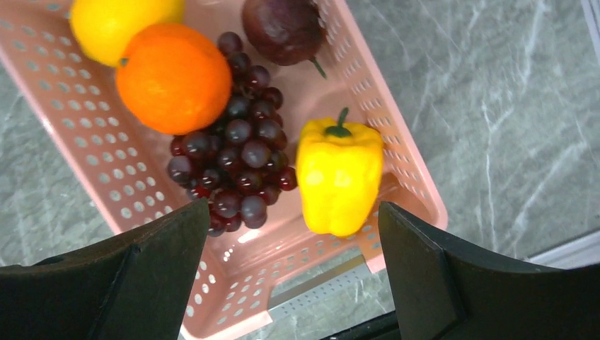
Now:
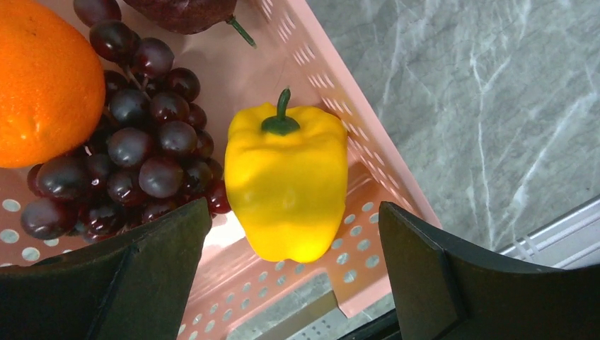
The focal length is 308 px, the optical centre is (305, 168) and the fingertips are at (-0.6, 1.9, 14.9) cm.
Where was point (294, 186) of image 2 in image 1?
[345, 173]
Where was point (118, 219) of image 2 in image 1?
[219, 180]
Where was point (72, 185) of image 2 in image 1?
[200, 150]
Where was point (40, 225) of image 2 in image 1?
[178, 171]
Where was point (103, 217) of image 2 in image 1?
[211, 176]
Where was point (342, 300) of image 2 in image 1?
[368, 258]
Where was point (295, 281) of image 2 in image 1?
[330, 252]
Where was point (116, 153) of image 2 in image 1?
[230, 133]
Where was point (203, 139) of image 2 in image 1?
[282, 135]
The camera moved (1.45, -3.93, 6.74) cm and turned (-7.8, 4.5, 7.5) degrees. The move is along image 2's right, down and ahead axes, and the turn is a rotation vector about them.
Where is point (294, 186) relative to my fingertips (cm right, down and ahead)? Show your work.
In image 1: (345, 173)
Lens distortion: small
Without the rotation = (345, 173) rotated by (7.8, -4.5, -7.5) degrees = (318, 127)
Parallax in y = 127 − 186 = -59 px
Pixels from centre = 127 − 168 = -41 px
Depth = (focal length × move down − pixels from centre × move ahead) ÷ parallax = (308 × (-3.93) − (-41) × 6.74) ÷ (-59) = (-1210.44 − (-276.34)) ÷ (-59) = -934.1 ÷ (-59) = 15.8 cm
Right of the camera = (x − centre x) × depth ÷ focal length = (294 − 305) × 15.8 ÷ 308 = -0.6 cm
Down from the camera = (y − centre y) × depth ÷ focal length = (186 − 168) × 15.8 ÷ 308 = 0.9 cm
Offset = (right, down, depth) − fingertips = (-0.6, 0.9, 15.8) − (-0.6, 1.9, 14.9) = (0.0, -1.0, 0.9) cm
Is that point where the fingertips would close? maybe
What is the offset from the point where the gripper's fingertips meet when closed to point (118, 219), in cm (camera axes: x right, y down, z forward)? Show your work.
In image 1: (219, 180)
Lens distortion: small
Without the rotation = (219, 180) rotated by (7.8, -4.5, -7.5) degrees = (192, 151)
Parallax in x = 192 − 118 = 74 px
Pixels from centre = 192 − 305 = -113 px
Depth = (focal length × move right − pixels from centre × move ahead) ÷ parallax = (308 × 1.45 − (-113) × 6.74) ÷ 74 = (446.6 − (-761.62)) ÷ 74 = 1208.22 ÷ 74 = 16.3 cm
Right of the camera = (x − centre x) × depth ÷ focal length = (118 − 305) × 16.3 ÷ 308 = -9.9 cm
Down from the camera = (y − centre y) × depth ÷ focal length = (219 − 168) × 16.3 ÷ 308 = 2.7 cm
Offset = (right, down, depth) − fingertips = (-9.9, 2.7, 16.3) − (-0.6, 1.9, 14.9) = (-9.3, 0.8, 1.4) cm
Is that point where the fingertips would close? no
